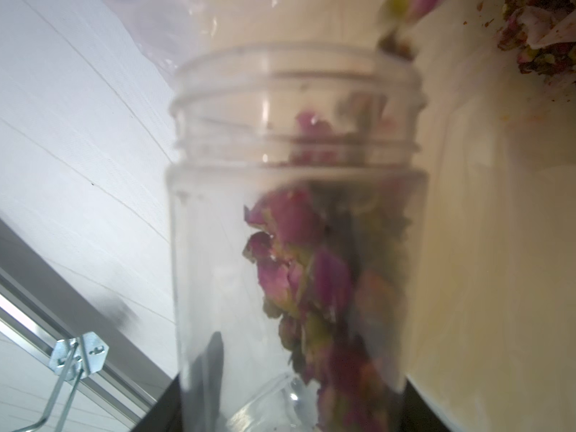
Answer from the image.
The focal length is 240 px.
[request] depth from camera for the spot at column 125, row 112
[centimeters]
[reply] 31.9
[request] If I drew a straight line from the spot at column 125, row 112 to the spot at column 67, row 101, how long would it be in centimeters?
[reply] 6.1
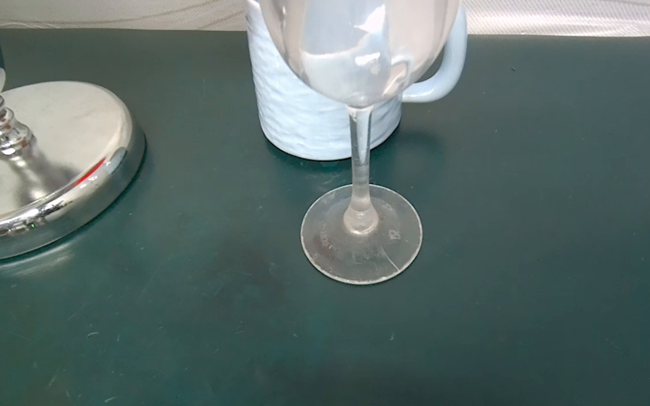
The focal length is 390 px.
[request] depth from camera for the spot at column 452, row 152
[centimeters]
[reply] 28.1
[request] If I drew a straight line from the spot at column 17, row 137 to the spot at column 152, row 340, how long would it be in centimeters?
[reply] 16.3
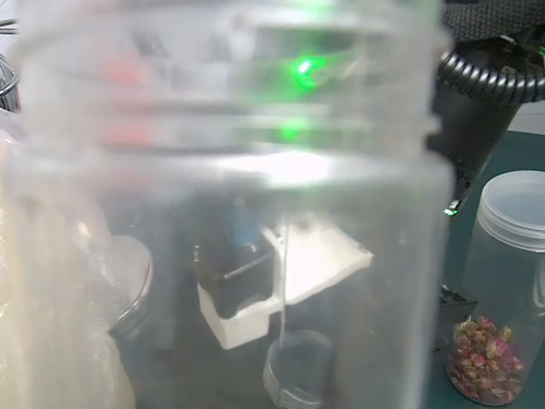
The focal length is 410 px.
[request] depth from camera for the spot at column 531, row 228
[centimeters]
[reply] 26.1
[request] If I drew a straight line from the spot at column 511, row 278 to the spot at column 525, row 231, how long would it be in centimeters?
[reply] 3.5
